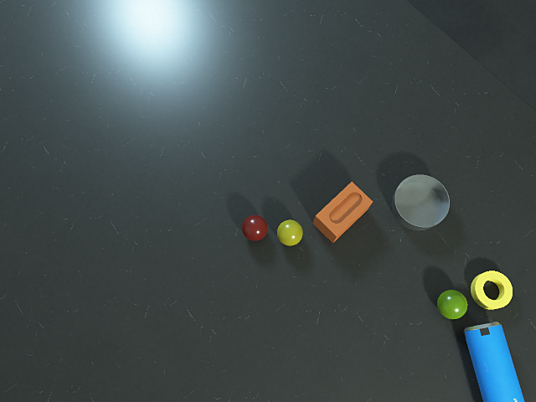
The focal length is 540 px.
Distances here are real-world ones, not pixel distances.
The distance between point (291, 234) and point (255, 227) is 5.5 cm.
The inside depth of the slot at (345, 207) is 0.4 cm.
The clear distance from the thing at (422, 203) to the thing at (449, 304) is 9.8 cm.
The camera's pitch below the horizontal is 74 degrees.
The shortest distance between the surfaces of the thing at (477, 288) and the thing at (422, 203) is 9.8 cm.
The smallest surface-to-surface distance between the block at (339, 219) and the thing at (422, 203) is 3.7 cm.
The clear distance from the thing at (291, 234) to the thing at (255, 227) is 1.5 cm.
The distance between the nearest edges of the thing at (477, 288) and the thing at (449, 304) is 2.0 cm.
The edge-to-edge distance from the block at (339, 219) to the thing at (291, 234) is 2.3 cm.
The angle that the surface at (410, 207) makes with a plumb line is 90 degrees.
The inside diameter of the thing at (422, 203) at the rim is 8.3 cm.
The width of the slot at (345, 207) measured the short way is 2.2 cm.
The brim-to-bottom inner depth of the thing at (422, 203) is 3.0 cm.
